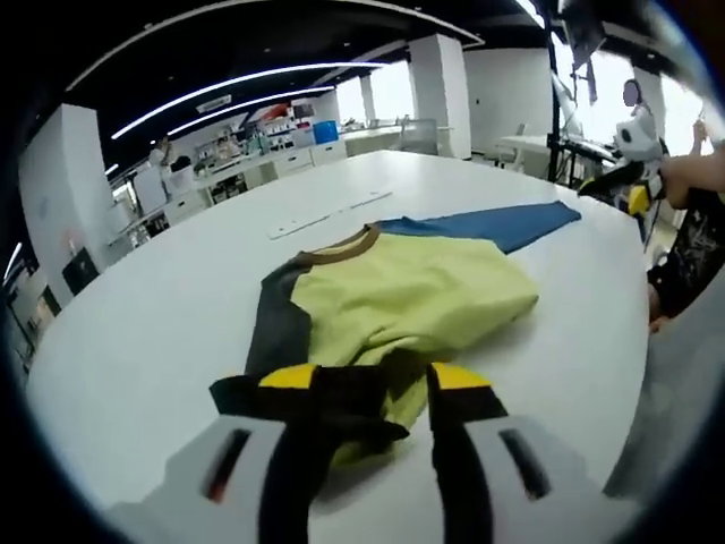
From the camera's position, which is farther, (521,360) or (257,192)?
(257,192)

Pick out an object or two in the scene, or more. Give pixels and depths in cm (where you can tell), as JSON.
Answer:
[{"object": "shirt", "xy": [408, 295], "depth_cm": 21.3}, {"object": "large white table", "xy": [147, 341]}, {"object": "worktop", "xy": [170, 341]}]

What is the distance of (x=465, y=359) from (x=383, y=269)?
0.493ft

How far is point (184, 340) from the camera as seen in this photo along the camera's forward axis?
231 mm

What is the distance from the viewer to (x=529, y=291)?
174mm

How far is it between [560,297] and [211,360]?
405 millimetres

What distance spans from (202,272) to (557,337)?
541mm

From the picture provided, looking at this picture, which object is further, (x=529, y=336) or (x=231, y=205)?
(x=231, y=205)

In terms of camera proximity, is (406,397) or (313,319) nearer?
(406,397)

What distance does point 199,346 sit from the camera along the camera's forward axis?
22.3 cm

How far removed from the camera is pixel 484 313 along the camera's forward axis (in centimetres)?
16.7

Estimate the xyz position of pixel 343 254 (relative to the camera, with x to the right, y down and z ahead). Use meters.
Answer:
(-0.039, -0.017, 0.336)

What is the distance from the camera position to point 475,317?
16.8cm

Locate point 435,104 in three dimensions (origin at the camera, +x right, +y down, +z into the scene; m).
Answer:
(1.119, -2.832, 3.395)

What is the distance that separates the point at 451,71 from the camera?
116.42 inches

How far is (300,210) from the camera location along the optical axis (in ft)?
1.786

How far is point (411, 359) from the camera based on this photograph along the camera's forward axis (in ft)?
0.593

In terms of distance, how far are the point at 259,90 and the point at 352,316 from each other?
6.701 m
